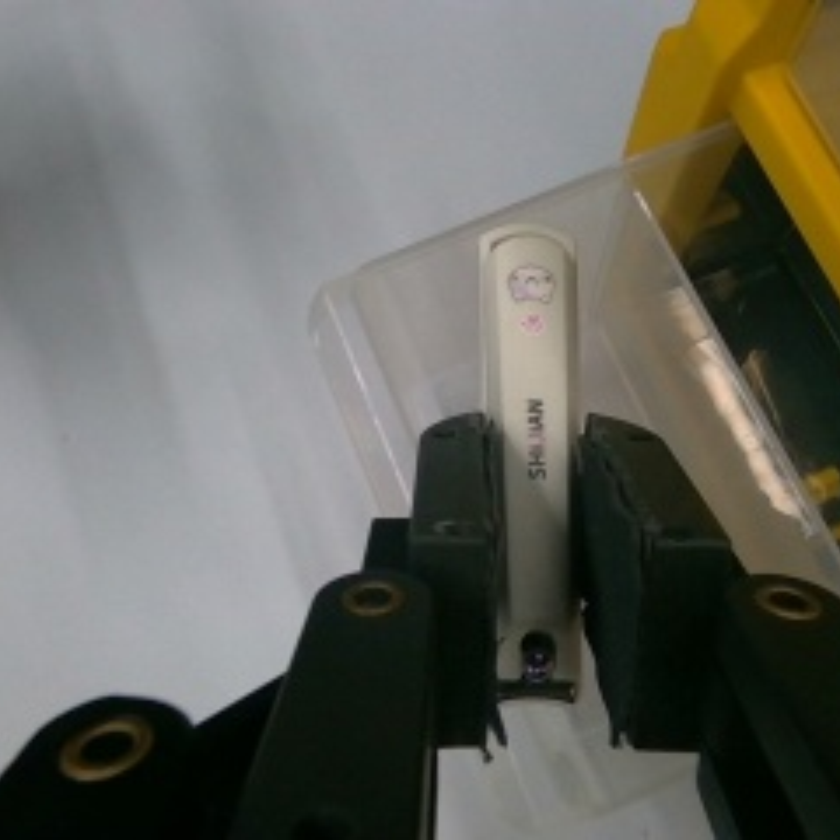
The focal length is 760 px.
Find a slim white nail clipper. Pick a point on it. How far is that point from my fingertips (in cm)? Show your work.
Where the fingertips would meet: at (517, 464), depth ≈ 11.2 cm
Slim white nail clipper: at (526, 253), depth ≈ 9.4 cm
Ahead = object depth − fingertip depth = 9.4 − 11.2 = -1.8 cm
Right of the fingertips ≈ 0.0 cm
Down from the fingertips ≈ -2.7 cm
Distance = √(ahead² + right² + down²) = √((-1.8)² + 0.0² + (-2.7)²) = 3.2 cm
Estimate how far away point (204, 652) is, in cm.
24.2
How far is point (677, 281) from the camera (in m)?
0.172
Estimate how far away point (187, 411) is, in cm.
26.5
